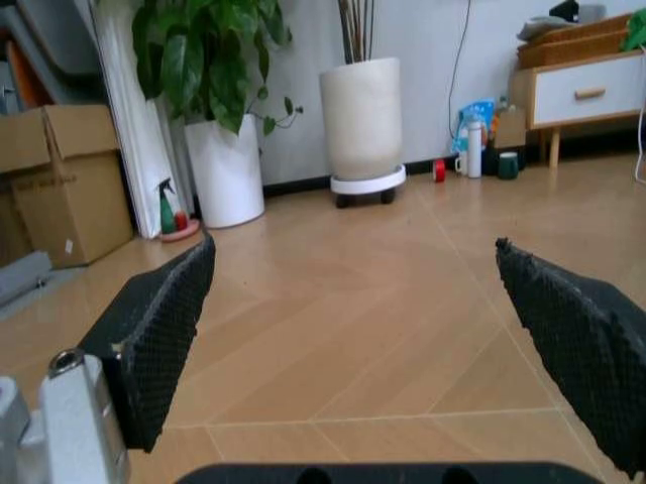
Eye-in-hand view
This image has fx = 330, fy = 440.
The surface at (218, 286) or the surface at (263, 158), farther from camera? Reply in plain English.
Of the surface at (218, 286) and the surface at (263, 158), the one farther from the camera is the surface at (263, 158).
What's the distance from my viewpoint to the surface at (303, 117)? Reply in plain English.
The surface at (303, 117) has a depth from the camera of 2.07 m.
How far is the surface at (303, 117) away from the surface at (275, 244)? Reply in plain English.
Taking depth into account, the surface at (303, 117) and the surface at (275, 244) are 0.90 m apart.
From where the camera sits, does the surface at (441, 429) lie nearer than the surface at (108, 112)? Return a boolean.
true
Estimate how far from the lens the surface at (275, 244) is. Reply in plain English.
Along the camera's viewing axis, the surface at (275, 244) is 1.40 m out.
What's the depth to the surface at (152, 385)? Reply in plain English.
Relative to the camera, the surface at (152, 385) sits at a depth of 0.08 m.
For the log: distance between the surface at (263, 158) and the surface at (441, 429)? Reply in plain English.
A straight line from the surface at (263, 158) to the surface at (441, 429) would be 1.83 m long.
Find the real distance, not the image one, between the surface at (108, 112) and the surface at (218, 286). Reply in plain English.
From the surface at (108, 112) to the surface at (218, 286) it is 1.12 m.
